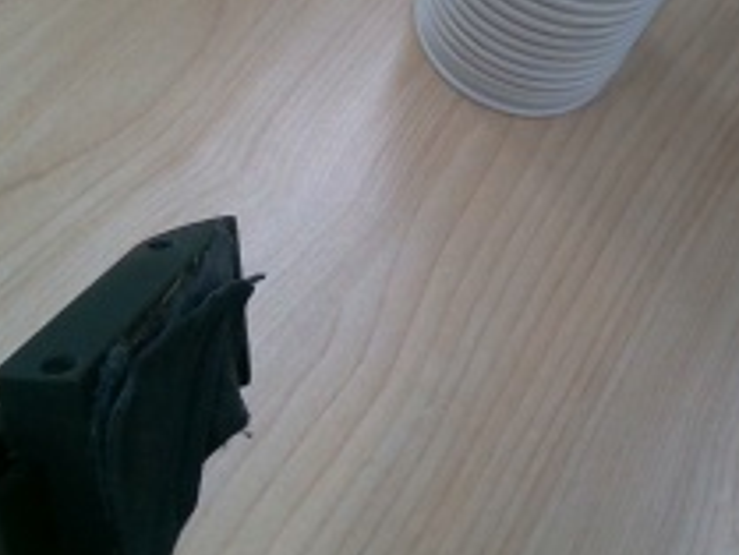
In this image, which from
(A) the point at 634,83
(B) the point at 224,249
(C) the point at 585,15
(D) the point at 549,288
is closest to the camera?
(B) the point at 224,249

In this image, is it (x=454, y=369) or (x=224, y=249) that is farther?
(x=454, y=369)

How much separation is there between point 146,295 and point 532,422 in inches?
6.02

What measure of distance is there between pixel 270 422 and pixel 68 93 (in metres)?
0.112

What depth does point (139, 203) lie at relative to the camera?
0.223 meters

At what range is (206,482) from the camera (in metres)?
0.199

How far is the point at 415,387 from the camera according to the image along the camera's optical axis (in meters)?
0.212

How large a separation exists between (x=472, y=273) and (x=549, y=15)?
76 millimetres

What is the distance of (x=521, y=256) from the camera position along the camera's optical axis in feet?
0.752

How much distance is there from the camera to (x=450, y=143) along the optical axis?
24.0 cm

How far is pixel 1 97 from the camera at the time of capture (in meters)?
0.229

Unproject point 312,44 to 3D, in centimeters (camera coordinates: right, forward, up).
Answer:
(-1.7, 24.7, 7.5)

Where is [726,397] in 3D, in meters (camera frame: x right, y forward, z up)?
(0.107, 0.220, -0.036)

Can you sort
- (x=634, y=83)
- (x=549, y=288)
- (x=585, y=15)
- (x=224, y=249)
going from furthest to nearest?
(x=634, y=83)
(x=549, y=288)
(x=585, y=15)
(x=224, y=249)

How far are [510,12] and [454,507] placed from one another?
13.4 centimetres

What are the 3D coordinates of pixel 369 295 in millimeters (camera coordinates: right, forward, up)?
(1, 220, -5)

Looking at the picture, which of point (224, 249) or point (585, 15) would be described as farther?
point (585, 15)

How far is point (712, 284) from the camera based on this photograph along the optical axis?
0.763 ft

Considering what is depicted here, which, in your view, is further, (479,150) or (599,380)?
(479,150)

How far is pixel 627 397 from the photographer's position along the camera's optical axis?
0.217m

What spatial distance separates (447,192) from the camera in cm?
23.4

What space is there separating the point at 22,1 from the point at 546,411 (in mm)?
196

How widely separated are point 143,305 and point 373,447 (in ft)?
0.446
